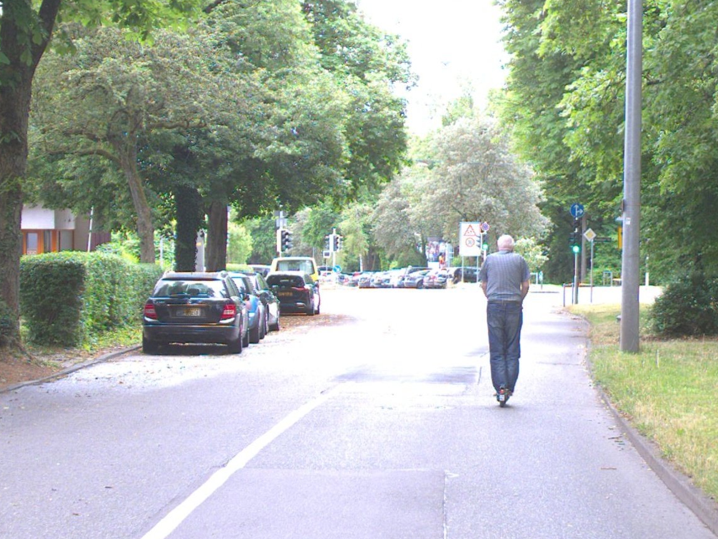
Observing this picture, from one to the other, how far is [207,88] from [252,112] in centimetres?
134

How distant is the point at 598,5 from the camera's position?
124ft

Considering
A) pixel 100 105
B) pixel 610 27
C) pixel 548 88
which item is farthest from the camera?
pixel 548 88

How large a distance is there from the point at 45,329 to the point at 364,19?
108ft

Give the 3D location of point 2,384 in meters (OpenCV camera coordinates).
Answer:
(-4.44, 1.42, 26.84)

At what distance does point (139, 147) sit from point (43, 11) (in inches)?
812

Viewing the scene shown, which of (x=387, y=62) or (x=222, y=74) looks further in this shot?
(x=387, y=62)

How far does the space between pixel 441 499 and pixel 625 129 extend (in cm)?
2677

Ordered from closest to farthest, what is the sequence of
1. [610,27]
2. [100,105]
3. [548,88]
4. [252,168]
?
[610,27]
[100,105]
[252,168]
[548,88]

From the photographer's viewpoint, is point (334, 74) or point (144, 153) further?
point (334, 74)

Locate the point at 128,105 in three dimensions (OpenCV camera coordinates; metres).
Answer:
(-5.37, -3.79, 50.20)

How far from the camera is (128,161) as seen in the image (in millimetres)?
56450

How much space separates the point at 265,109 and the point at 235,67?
5.38ft

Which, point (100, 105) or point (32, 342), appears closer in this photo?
point (32, 342)

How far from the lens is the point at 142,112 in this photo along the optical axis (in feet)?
165

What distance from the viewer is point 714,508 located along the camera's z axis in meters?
13.4

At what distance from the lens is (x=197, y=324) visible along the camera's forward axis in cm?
3744

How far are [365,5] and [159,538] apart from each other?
54987 mm

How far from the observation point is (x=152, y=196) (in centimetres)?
5140

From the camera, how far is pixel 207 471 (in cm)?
1588

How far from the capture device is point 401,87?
189ft

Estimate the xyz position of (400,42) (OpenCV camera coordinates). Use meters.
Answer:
(1.30, -7.10, 67.37)

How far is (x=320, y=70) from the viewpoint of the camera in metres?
58.1
